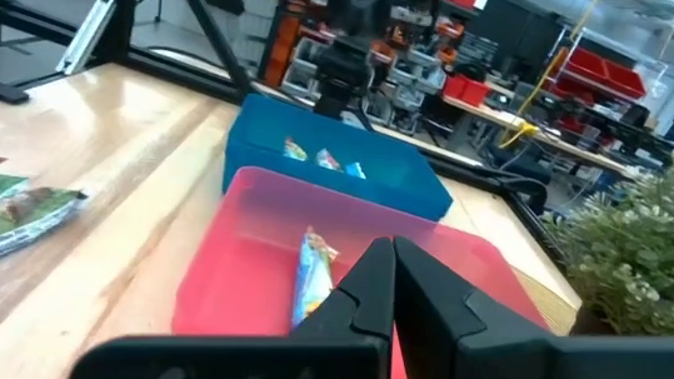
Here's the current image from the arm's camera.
As for point <637, 334> and point <8, 3>, the farther away is point <8, 3>.
As for point <15, 200> and point <515, 41>, the farther away is point <515, 41>.
As for point <168, 179> and point <524, 145>, the farther away is point <524, 145>.
